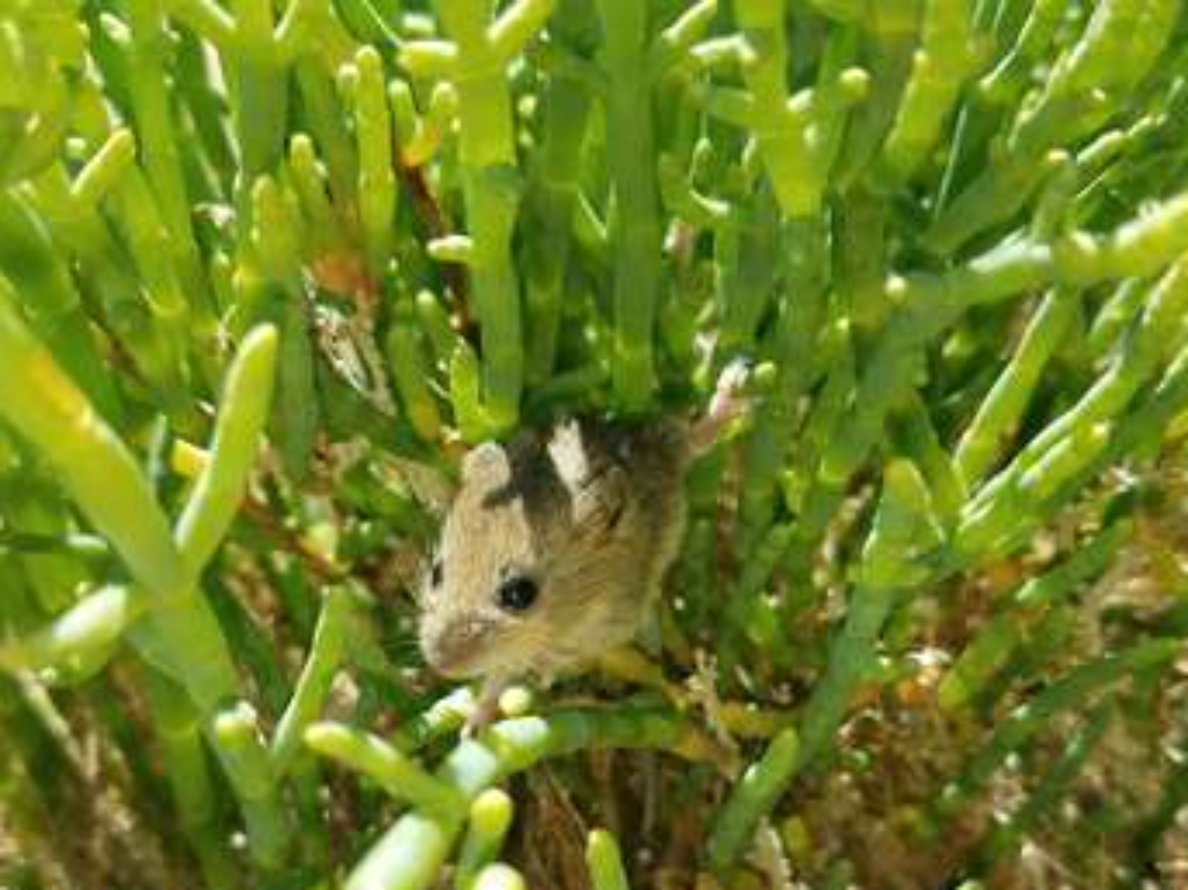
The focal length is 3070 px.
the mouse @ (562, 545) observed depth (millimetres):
511
